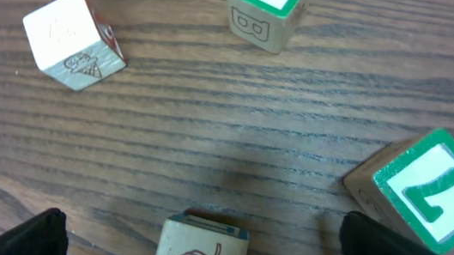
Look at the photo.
Question: What's the left/right, up/down, in/out move that gets the jaws onto the white cube at (x=78, y=56), in meters? Return JSON. Count right and down and forward as positive.
Answer: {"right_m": -0.059, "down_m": -0.047, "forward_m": 0.052}

